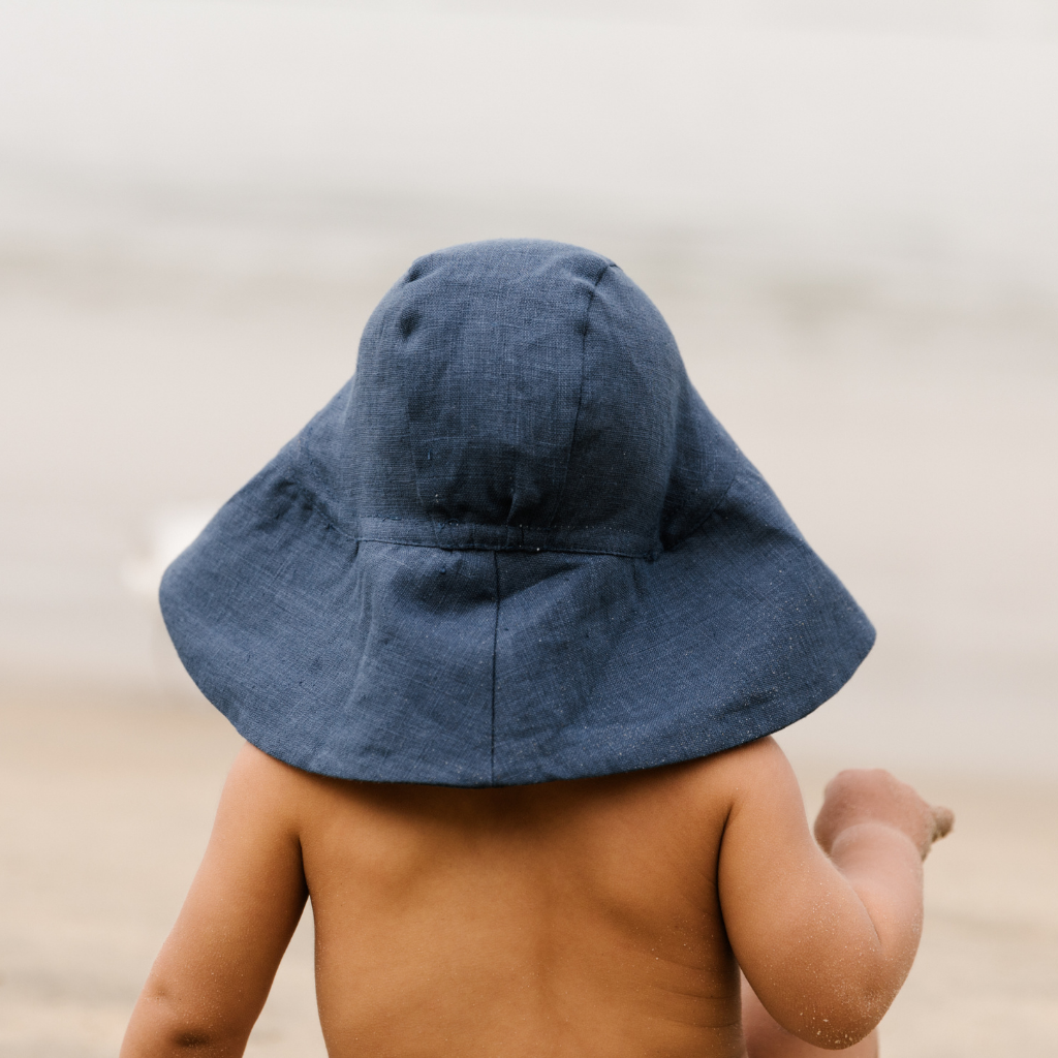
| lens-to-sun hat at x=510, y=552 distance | 0.860 meters. |
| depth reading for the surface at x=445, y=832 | 0.878 meters. |
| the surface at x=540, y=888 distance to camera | 0.880 meters. |
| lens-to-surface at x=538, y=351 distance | 0.843 meters. |
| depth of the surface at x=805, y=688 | 0.868 meters. |
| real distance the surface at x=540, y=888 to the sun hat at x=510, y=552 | 0.167 meters. |
